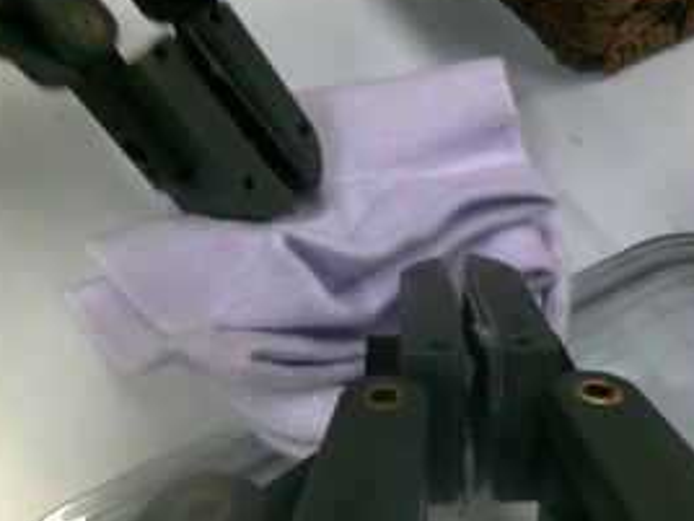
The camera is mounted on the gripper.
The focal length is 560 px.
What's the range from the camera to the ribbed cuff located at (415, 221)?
4.0 in
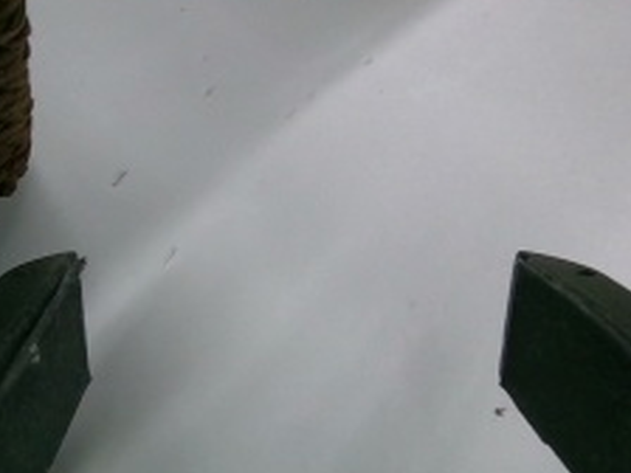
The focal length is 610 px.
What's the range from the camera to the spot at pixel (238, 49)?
6.6 in
